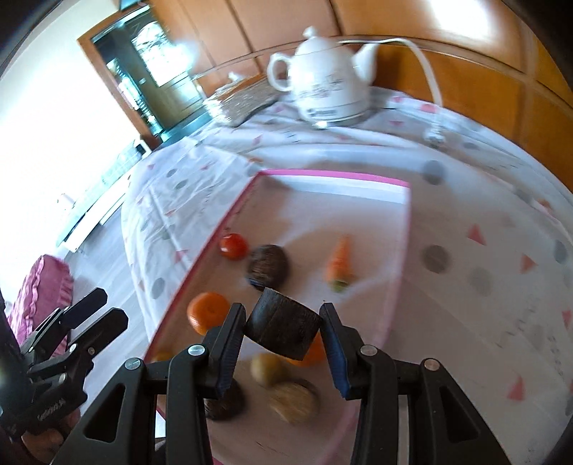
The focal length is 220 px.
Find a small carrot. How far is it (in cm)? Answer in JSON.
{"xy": [339, 263], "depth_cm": 18.1}
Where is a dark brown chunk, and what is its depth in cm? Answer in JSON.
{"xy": [283, 326], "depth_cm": 10.2}
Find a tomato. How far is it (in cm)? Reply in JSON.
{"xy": [233, 246], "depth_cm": 22.7}
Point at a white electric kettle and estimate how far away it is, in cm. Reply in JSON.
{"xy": [329, 82], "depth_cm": 27.7}
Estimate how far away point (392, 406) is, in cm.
4.6
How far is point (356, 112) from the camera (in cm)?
32.4
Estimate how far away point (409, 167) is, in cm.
22.5
